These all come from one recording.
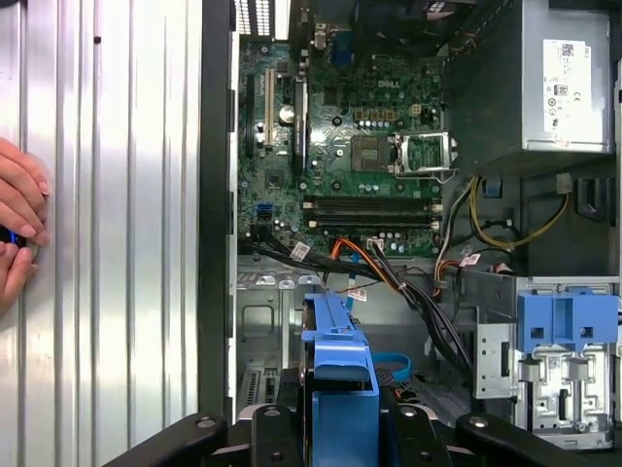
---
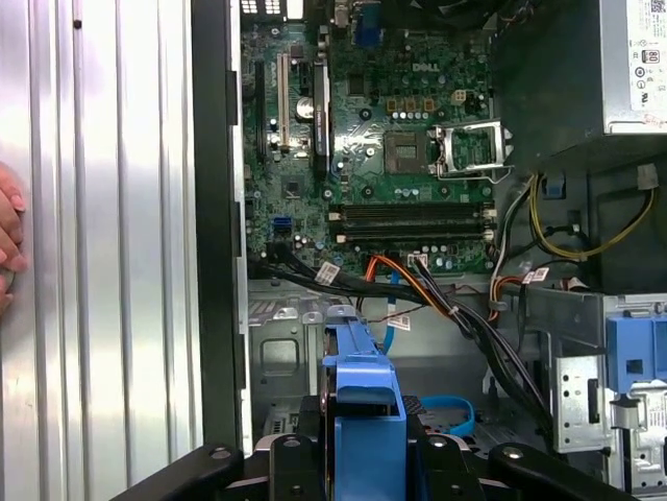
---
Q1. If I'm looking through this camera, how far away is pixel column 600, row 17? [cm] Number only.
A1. 27.0

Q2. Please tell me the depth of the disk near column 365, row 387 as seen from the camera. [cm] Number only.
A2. 12.3

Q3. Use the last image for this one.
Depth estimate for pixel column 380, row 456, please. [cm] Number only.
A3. 11.8

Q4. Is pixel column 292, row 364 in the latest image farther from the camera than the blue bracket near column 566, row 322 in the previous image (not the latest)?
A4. Yep.

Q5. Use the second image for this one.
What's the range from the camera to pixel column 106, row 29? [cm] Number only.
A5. 40.1

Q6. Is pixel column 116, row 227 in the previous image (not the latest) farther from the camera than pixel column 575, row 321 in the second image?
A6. Yep.

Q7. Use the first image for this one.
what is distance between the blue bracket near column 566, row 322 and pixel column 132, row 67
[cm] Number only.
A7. 51.5

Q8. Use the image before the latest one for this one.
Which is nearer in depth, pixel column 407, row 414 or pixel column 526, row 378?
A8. pixel column 407, row 414

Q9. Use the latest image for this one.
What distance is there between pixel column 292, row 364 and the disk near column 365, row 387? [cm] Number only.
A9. 29.7

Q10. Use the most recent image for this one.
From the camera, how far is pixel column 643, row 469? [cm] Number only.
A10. 26.8

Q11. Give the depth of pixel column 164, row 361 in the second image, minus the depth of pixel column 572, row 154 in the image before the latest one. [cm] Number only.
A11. 7.0

